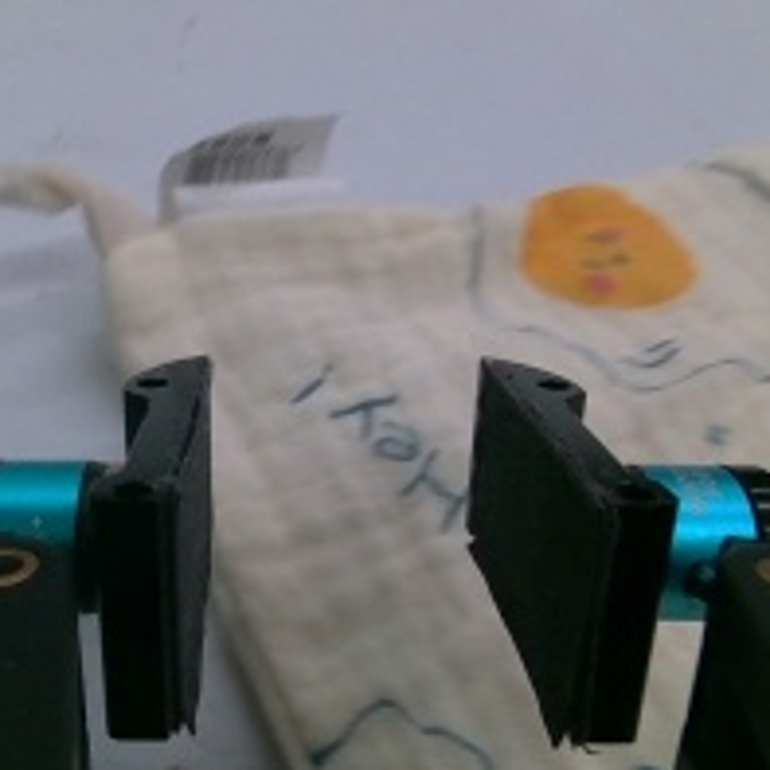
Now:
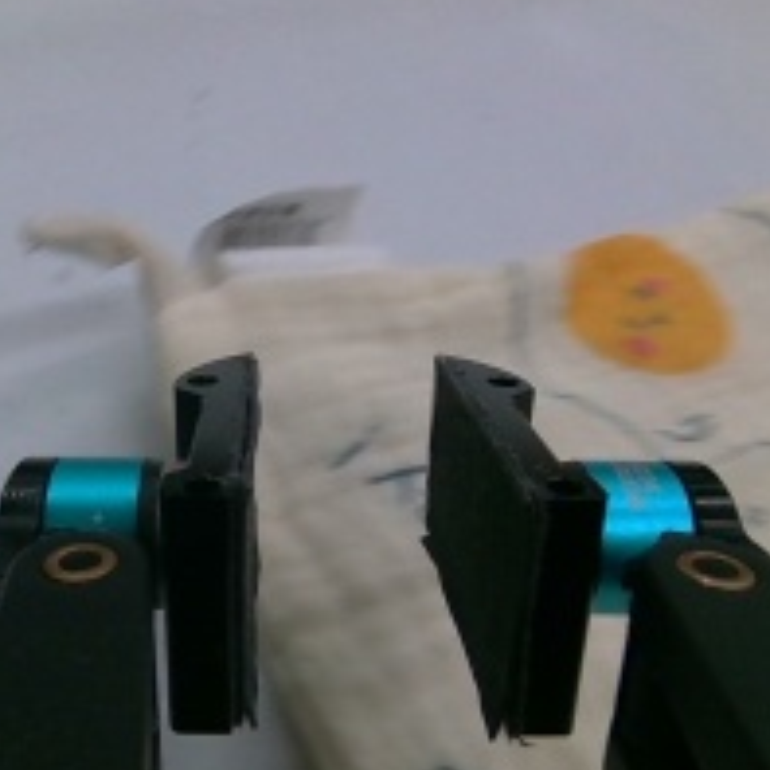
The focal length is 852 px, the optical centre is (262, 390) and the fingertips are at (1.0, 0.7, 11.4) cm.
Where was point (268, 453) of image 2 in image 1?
[223, 392]
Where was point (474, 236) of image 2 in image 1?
[448, 166]
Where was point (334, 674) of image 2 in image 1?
[280, 608]
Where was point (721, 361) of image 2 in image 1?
[684, 294]
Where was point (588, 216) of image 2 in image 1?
[562, 151]
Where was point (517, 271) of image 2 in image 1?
[480, 216]
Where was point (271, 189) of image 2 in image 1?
[244, 118]
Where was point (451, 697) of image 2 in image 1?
[393, 635]
